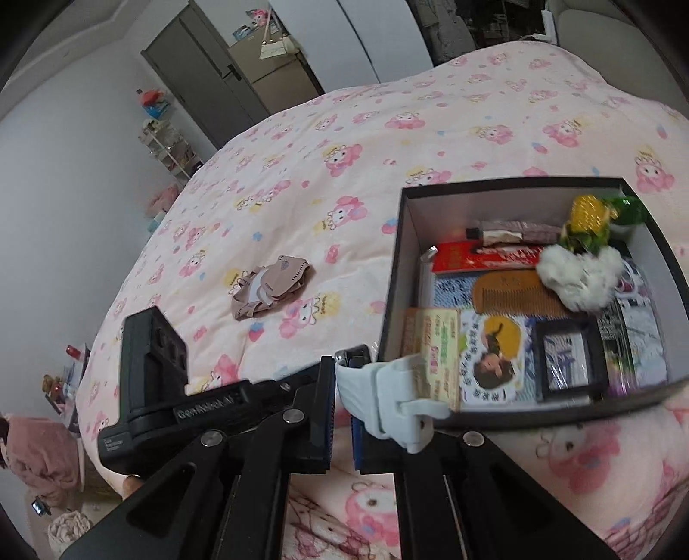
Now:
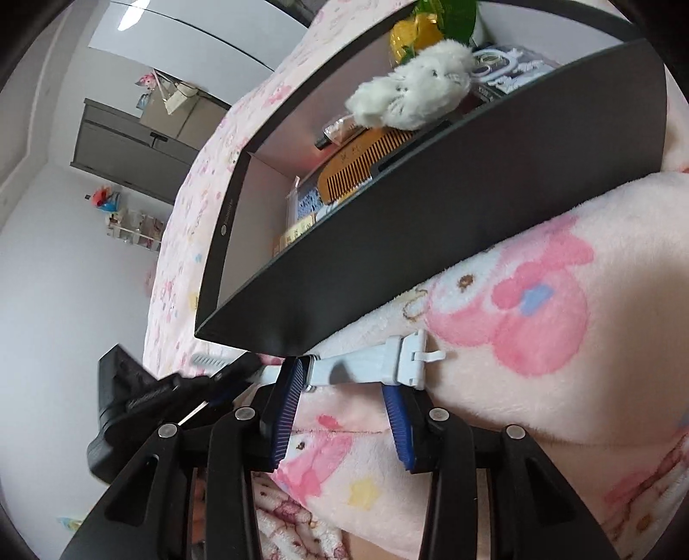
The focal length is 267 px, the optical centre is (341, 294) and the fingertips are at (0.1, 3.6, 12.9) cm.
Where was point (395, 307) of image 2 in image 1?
[531, 445]
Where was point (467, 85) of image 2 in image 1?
[610, 299]
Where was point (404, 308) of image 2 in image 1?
[536, 448]
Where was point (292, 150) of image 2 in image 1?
[443, 222]
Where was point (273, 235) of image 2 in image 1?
[408, 303]
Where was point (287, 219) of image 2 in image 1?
[420, 289]
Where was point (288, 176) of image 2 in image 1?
[420, 238]
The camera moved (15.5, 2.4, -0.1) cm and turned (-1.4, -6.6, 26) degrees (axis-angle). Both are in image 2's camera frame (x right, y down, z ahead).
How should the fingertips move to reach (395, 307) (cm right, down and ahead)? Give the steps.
Same point in image 1: (531, 445)
Lens distortion: too large to triangulate
Depth: about 12.5 cm
Right of the camera = (x - centre x) * depth / focal length = (395 - 341) * 12.5 / 267 = 2.5 cm
Down from the camera = (y - centre y) * depth / focal length = (307 - 294) * 12.5 / 267 = 0.6 cm
Offset = (right, down, depth) - fingertips = (2.5, 0.6, 12.5) - (0.1, 3.6, 12.9) = (2.4, -3.0, -0.4) cm
Is that point where the fingertips would close? no
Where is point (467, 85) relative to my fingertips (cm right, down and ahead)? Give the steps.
Same point in image 1: (610, 299)
Lens distortion: too large to triangulate
Depth: about 11.6 cm
Right of the camera: about 8.0 cm
Down from the camera: about -13.4 cm
Offset = (right, down, depth) - fingertips = (8.0, -13.4, 11.6) - (0.1, 3.6, 12.9) = (7.9, -17.0, -1.3) cm
Is that point where the fingertips would close? no
